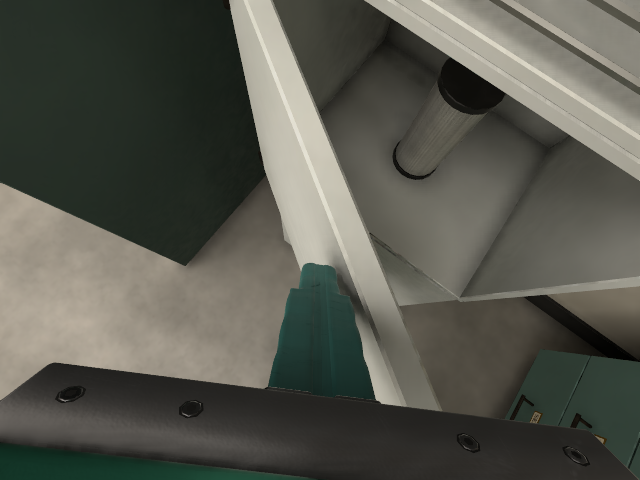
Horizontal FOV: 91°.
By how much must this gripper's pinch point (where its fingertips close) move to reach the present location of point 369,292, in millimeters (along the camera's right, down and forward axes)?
(28, 0, -44)

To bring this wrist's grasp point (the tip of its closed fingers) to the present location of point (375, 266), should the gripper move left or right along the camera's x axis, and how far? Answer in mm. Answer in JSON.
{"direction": "right", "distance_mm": 31}

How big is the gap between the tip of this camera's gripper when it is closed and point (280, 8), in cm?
29.8

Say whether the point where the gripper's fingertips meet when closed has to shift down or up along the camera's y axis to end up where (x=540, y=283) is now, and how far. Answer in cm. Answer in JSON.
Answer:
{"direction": "down", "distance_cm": 2.5}

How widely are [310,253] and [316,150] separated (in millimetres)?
152

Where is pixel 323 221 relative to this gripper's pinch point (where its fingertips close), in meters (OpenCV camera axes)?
(0.004, -0.038, -0.016)

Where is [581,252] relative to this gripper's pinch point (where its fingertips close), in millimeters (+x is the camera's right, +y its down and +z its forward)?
(293, -13, 144)

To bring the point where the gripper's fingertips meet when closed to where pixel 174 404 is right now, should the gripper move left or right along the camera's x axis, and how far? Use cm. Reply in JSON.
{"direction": "left", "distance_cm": 2.8}

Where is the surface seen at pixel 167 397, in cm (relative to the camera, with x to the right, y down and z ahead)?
(-3.2, 3.3, 6.6)

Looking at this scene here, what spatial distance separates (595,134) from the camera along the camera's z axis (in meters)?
0.196

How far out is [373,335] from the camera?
16.1cm

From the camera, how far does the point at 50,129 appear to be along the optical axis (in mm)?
440

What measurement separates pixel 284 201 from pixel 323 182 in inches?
9.37

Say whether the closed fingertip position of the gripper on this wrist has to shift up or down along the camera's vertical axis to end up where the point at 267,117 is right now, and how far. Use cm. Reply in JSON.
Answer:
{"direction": "up", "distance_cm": 13.9}

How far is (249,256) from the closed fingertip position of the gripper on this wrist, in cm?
101.1

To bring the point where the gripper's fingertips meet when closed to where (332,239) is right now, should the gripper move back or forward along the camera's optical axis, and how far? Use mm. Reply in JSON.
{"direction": "back", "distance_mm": 25}

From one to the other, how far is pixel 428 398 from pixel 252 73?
28.7 centimetres

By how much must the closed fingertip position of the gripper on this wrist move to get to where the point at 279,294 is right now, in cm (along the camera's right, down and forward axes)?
(-14.7, 17.3, 95.1)

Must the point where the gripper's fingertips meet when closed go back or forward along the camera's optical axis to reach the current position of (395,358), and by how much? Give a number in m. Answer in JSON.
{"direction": "back", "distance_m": 0.050}

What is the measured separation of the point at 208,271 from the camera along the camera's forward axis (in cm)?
115.8
